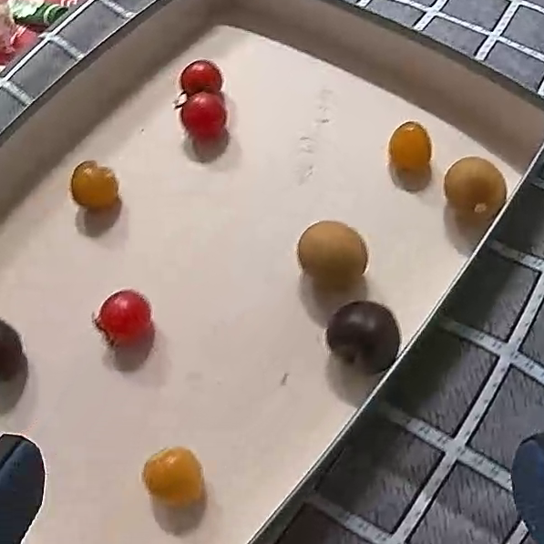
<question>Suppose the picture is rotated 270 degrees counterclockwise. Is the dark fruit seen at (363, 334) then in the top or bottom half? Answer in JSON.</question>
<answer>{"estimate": "bottom"}</answer>
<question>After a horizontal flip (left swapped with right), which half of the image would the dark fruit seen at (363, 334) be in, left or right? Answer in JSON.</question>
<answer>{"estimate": "left"}</answer>
